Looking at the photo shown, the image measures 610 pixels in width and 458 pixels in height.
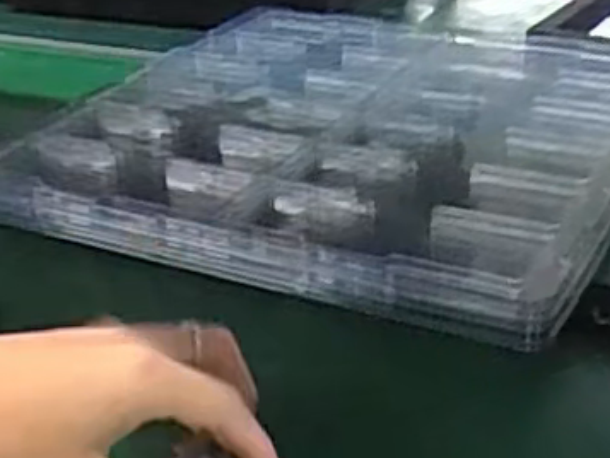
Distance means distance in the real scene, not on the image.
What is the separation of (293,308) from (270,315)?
15 millimetres

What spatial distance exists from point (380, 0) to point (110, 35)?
0.933 ft

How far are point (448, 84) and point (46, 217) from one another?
34.1 centimetres

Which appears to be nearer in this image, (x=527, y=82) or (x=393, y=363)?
(x=393, y=363)

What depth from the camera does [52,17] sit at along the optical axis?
111.5 cm

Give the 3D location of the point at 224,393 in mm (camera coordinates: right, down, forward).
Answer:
(-32, 67, 410)

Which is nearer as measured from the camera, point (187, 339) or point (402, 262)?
point (187, 339)

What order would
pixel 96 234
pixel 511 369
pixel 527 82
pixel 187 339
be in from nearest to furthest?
pixel 187 339
pixel 511 369
pixel 96 234
pixel 527 82

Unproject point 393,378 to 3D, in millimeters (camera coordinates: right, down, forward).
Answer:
(48, 81, 552)

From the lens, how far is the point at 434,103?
0.780 metres

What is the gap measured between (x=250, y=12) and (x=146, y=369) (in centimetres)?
64.7

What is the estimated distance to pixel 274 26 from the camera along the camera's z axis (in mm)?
946

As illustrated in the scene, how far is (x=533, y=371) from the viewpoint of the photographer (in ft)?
1.757

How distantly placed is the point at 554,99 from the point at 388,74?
0.137 meters

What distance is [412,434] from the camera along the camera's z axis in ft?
1.781

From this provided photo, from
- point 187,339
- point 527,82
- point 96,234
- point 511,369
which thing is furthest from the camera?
point 527,82

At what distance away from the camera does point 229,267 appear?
1.912ft

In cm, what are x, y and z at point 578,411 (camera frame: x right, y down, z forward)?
(14.0, 9.4, 52.2)

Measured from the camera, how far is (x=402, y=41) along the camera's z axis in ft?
2.892

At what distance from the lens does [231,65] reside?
87.0 centimetres

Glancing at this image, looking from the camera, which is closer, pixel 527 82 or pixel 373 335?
pixel 373 335

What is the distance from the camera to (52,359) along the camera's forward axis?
0.386 meters

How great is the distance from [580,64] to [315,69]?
0.707 ft
